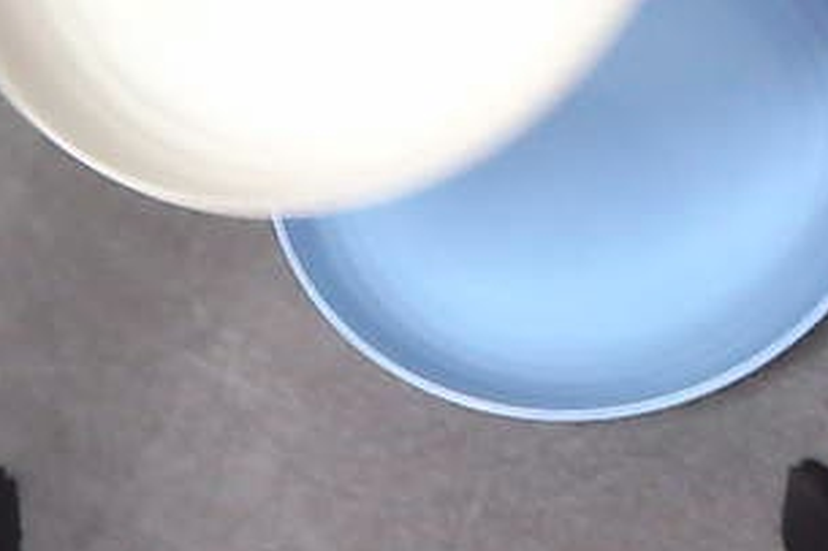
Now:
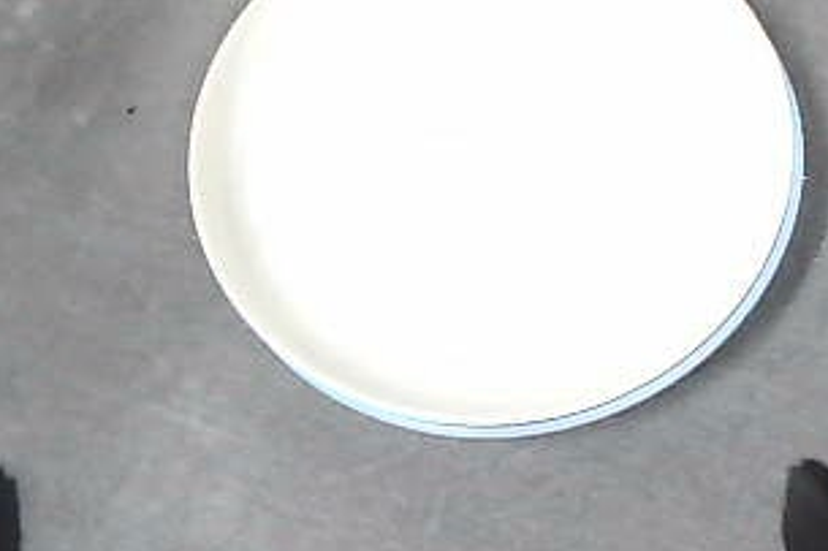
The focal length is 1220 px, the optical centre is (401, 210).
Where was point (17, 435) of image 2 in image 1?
[51, 374]
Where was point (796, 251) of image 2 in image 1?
out of view
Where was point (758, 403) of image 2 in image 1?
out of view
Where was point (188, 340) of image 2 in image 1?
[229, 289]
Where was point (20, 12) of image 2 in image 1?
out of view
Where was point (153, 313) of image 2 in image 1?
[194, 256]
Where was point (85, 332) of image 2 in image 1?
[124, 271]
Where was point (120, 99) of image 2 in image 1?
hidden
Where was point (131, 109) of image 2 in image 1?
hidden
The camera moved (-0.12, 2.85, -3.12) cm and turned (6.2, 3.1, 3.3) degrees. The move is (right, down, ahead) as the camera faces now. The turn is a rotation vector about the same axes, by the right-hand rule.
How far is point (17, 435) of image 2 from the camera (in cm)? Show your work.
In image 1: (51, 374)
Lens distortion: small
Corrected for the turn = (51, 374) rotated by (-6.2, -3.1, -3.3) degrees = (-16, 538)
Shift in y = 538 - 435 = 103 px
Pixels from centre = 538 - 210 = 328 px
Depth = (focal length × move down - pixels from centre × move ahead) / shift = (1220 × 2.85 - 328 × (-3.12)) / 103 = (3477 - (-1023.36)) / 103 = 4500.36 / 103 = 43.7 cm
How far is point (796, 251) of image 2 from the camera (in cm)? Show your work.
In image 1: out of view, so can't triangulate
Depth ≈ 40.4 cm
